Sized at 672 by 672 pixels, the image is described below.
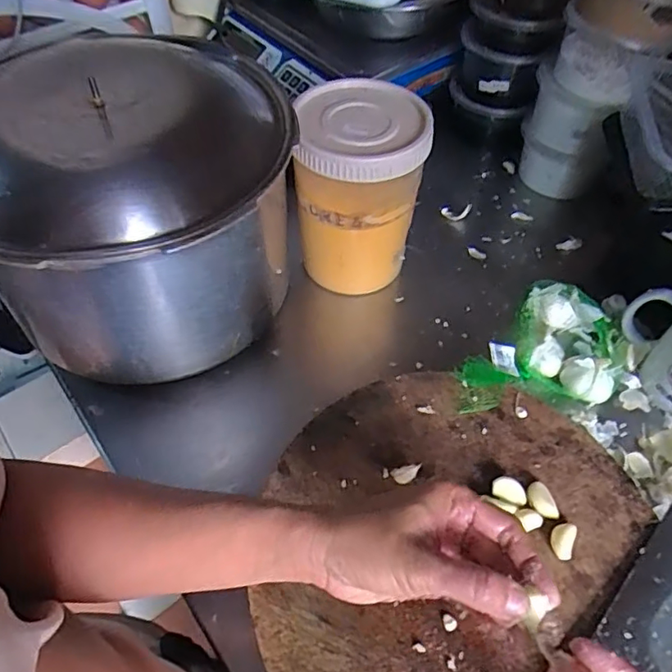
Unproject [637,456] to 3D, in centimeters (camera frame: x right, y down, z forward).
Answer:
(24.9, 10.0, 44.8)

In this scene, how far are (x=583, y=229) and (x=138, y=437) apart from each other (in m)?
0.523

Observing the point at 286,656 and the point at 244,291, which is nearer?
the point at 286,656

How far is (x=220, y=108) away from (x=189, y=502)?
0.303 m

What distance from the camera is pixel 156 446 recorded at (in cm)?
48.9

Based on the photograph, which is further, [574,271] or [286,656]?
[574,271]

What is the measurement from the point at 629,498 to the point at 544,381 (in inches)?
4.59

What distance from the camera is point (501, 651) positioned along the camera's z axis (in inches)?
13.80

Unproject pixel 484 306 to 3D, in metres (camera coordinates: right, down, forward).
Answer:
(0.151, -0.030, 0.552)

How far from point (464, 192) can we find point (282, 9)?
312 millimetres

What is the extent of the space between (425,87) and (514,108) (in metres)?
0.117

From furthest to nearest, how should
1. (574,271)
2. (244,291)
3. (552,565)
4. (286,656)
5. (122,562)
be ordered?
(574,271) → (244,291) → (552,565) → (286,656) → (122,562)

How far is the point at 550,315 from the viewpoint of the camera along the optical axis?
512 mm

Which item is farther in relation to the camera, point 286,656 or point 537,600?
point 286,656

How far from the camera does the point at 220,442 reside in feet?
1.643

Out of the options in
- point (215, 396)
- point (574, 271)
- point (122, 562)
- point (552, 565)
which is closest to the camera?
point (122, 562)

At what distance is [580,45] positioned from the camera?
21.79 inches

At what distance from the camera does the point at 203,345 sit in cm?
44.7

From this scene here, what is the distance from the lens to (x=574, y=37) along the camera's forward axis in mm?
555

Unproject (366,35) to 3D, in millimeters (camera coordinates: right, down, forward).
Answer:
(36, -349, 631)

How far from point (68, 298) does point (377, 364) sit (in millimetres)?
270

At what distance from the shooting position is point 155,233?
0.355 m

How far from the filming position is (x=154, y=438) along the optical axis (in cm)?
48.8
